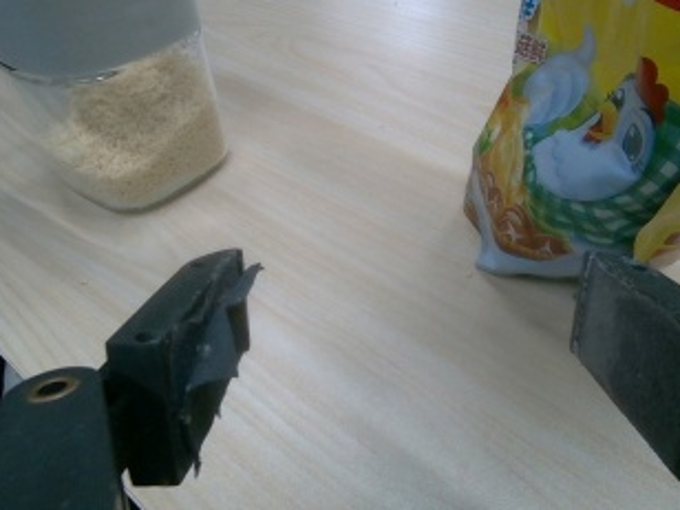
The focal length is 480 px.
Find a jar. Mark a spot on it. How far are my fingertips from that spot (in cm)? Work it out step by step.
Where the fingertips would meet: pixel (403, 273), depth ≈ 11.2 cm
Jar: pixel (96, 43), depth ≈ 16.7 cm
Ahead = object depth - fingertip depth = 16.7 - 11.2 = 5.5 cm
Right of the fingertips ≈ -10.3 cm
Down from the fingertips ≈ -7.8 cm
Straight-line distance = √(ahead² + right² + down²) = √(5.5² + (-10.3)² + (-7.8)²) = 14.0 cm
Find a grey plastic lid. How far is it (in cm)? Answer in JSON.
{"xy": [62, 29], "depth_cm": 16.0}
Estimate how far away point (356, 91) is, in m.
0.306
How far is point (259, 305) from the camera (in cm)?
18.9
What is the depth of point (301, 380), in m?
0.166
